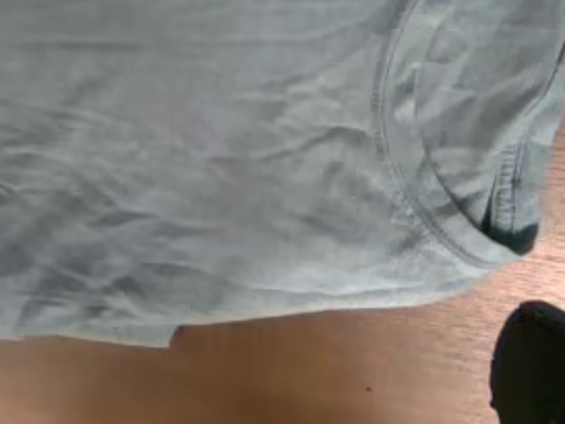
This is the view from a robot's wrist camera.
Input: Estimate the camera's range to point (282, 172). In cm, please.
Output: 31.5 cm or so.
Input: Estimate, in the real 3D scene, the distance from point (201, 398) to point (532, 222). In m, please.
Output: My estimate is 0.200 m.
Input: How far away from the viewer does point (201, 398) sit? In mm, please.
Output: Somewhere near 388 mm.
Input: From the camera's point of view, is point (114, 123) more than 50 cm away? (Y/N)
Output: N
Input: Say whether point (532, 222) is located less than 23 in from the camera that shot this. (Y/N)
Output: Y
